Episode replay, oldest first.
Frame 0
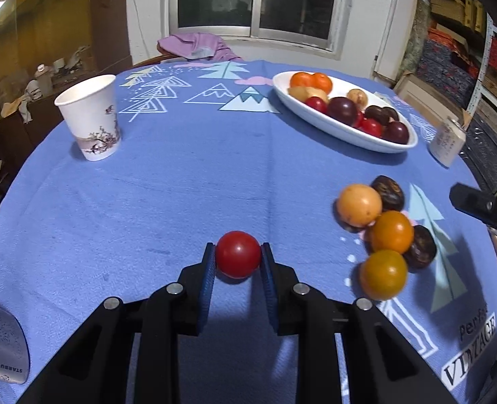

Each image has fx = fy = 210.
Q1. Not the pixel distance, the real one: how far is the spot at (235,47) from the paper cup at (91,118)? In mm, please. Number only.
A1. 1257

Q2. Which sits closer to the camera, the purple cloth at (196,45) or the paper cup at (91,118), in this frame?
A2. paper cup

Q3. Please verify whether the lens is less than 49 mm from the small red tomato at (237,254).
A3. nope

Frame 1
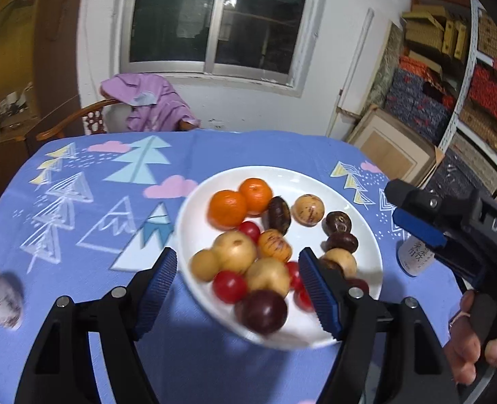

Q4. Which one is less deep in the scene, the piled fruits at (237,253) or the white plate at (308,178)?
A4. piled fruits

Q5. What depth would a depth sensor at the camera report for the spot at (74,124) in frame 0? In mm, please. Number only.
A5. 144

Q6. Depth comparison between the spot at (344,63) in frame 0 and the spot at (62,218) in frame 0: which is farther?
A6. spot at (344,63) in frame 0

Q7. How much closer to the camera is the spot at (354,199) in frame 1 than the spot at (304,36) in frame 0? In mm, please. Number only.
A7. 694

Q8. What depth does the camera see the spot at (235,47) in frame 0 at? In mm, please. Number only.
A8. 1044

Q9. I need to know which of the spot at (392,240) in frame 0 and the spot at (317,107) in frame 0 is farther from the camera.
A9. spot at (317,107) in frame 0

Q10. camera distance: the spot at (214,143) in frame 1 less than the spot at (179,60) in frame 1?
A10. yep

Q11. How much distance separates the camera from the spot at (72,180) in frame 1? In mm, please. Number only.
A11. 254

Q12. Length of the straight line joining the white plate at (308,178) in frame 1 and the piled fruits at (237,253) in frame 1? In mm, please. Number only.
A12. 190

